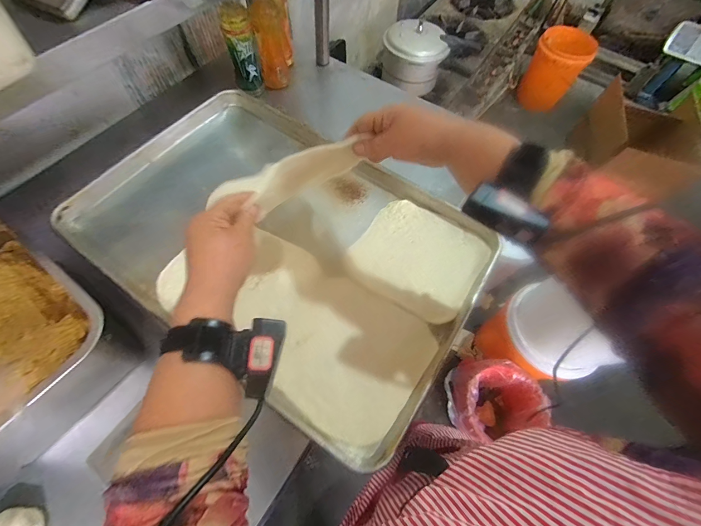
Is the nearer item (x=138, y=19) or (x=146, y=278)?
(x=146, y=278)

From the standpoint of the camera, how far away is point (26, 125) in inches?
25.58

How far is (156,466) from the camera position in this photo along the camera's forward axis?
0.695ft

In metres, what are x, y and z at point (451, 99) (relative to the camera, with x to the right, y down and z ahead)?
(0.505, -0.821, 1.598)

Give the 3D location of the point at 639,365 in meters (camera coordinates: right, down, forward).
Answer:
(0.226, 0.080, 0.249)

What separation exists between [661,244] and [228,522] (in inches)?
15.24

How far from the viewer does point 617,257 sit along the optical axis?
25.8 cm

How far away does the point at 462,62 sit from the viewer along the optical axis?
1.526m

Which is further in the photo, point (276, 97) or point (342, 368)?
point (276, 97)

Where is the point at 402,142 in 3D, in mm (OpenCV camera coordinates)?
(54, -124, 329)

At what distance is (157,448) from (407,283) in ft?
1.181

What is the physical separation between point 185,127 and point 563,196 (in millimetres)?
630

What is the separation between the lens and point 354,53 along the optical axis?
57.41 inches

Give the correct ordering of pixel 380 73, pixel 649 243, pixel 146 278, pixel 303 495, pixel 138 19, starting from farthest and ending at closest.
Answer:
1. pixel 380 73
2. pixel 303 495
3. pixel 138 19
4. pixel 146 278
5. pixel 649 243

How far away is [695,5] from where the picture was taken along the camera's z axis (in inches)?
69.75

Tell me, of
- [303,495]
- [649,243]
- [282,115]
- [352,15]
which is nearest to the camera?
[649,243]

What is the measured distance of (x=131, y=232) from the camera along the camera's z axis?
50.8 cm

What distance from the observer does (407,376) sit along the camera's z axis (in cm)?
42.5

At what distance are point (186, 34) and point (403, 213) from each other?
766 millimetres

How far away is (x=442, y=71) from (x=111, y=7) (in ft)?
4.577

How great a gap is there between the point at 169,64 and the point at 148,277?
664 millimetres

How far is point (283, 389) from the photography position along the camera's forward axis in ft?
1.343

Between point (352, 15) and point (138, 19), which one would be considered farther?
point (352, 15)
